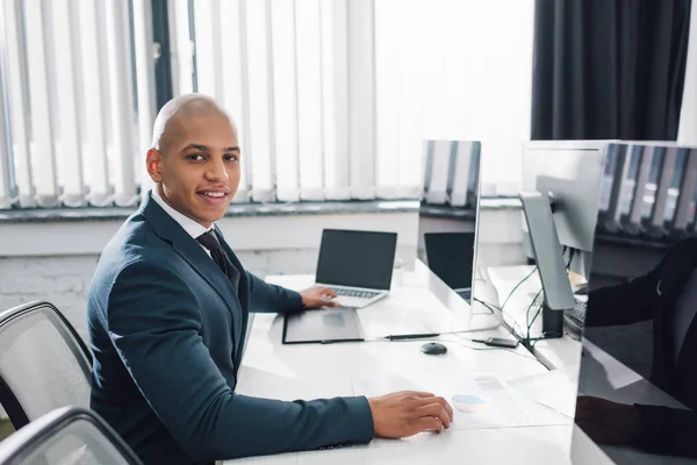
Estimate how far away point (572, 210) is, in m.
1.519
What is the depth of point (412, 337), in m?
1.629
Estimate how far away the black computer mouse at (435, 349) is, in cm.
149.9
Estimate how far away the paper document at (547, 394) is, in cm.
126.7
